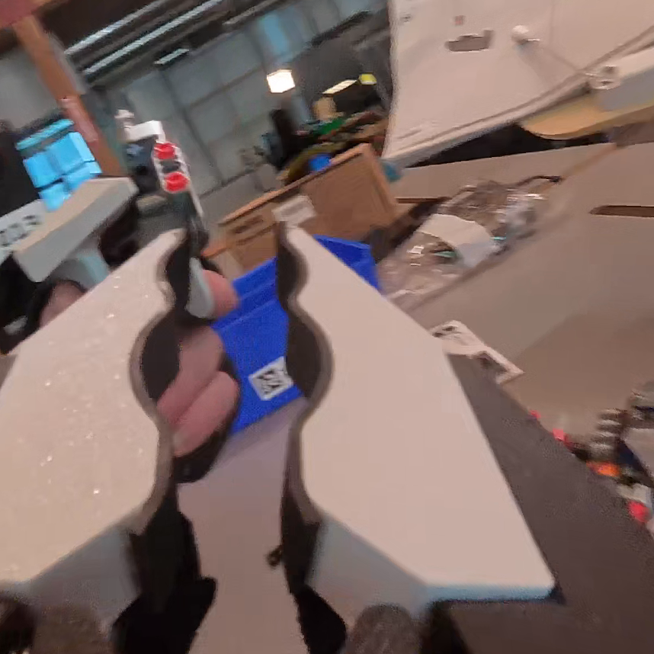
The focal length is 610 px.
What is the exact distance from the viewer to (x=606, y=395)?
414 millimetres

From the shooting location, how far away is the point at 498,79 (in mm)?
427

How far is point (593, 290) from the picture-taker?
0.548m

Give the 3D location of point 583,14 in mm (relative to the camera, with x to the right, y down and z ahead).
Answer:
(146, -185, 378)

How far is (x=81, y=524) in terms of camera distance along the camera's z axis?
0.218 ft

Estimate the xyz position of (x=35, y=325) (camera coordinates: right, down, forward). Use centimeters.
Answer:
(-12.1, -0.1, 23.7)

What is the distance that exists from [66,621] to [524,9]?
460mm

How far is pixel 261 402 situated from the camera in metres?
0.608

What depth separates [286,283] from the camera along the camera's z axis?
124 mm

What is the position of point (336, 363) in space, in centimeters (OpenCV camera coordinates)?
(0.1, 0.5, 9.4)

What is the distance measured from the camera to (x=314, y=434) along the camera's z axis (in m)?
0.082

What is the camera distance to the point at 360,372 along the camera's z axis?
0.306ft

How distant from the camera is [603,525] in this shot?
7.7cm
